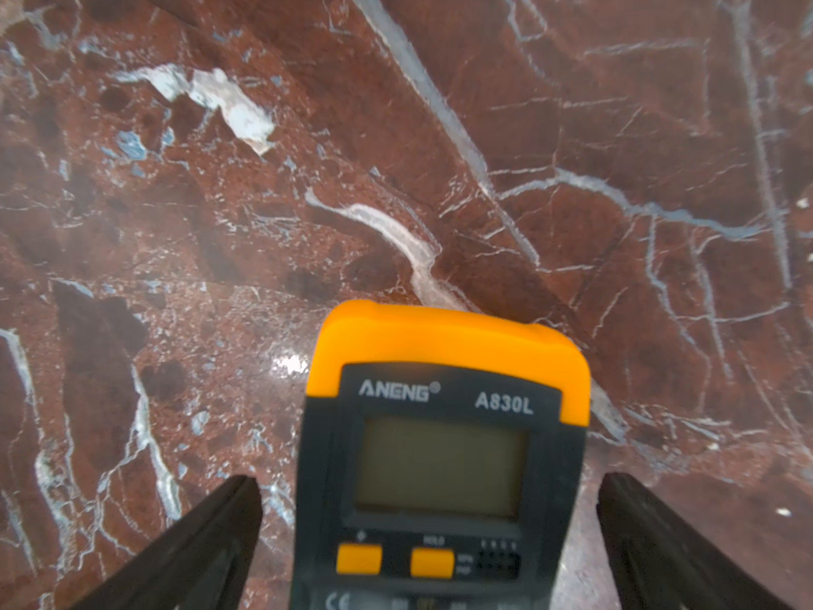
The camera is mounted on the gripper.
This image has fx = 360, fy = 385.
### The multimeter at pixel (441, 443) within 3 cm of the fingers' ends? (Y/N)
Y

